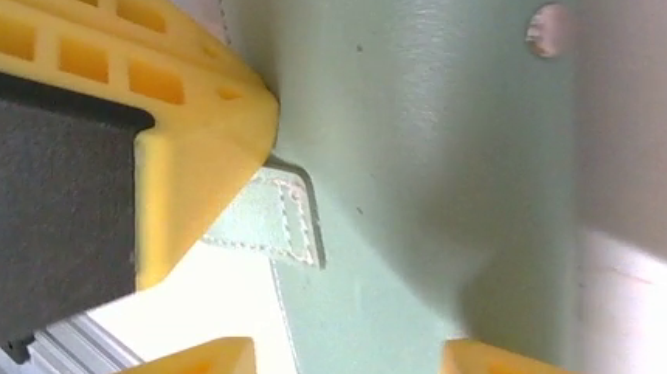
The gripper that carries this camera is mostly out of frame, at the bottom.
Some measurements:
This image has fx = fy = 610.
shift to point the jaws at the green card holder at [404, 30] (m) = 0.008 right and 0.046 up
